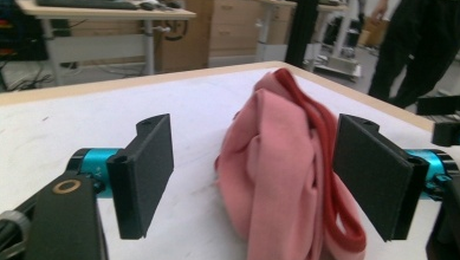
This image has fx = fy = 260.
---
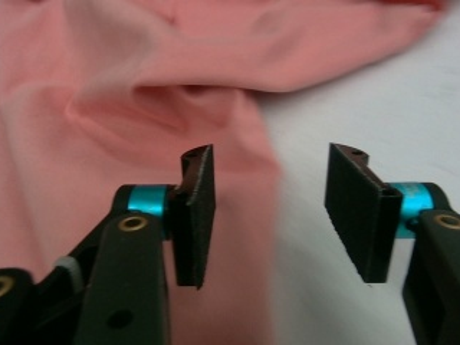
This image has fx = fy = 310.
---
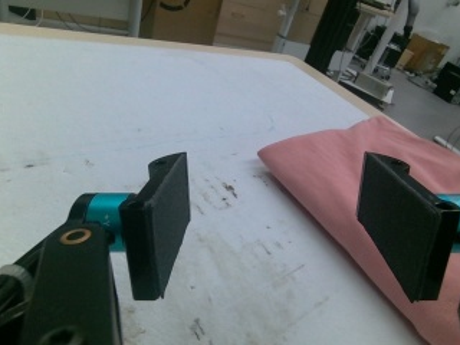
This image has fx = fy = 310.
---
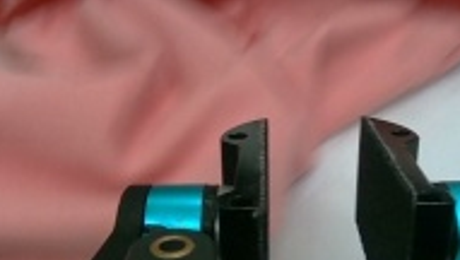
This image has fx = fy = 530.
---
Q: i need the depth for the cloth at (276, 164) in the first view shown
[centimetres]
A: Approximately 16.1 cm.
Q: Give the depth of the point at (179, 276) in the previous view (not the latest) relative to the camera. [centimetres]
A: Approximately 16.3 cm.
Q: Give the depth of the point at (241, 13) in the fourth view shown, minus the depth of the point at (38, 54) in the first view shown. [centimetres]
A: -200.9 cm.
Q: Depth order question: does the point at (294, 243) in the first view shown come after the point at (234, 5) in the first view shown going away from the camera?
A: Nope.
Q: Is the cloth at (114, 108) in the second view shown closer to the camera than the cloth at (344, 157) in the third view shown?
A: Yep.
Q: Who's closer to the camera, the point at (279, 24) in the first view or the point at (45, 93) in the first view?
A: The point at (45, 93) in the first view.
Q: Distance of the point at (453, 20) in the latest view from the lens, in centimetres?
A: Approximately 18.2 cm.
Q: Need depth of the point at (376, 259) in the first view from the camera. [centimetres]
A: Approximately 19.1 cm.
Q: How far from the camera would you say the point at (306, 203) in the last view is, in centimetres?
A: Approximately 15.9 cm.
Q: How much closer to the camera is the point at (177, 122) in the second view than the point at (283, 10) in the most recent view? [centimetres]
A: 4.4 cm.
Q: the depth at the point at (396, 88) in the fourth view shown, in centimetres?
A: Approximately 17.4 cm.
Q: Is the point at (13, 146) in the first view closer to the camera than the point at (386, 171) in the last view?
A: Nope.
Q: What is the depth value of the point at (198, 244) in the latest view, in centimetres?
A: Approximately 7.1 cm.
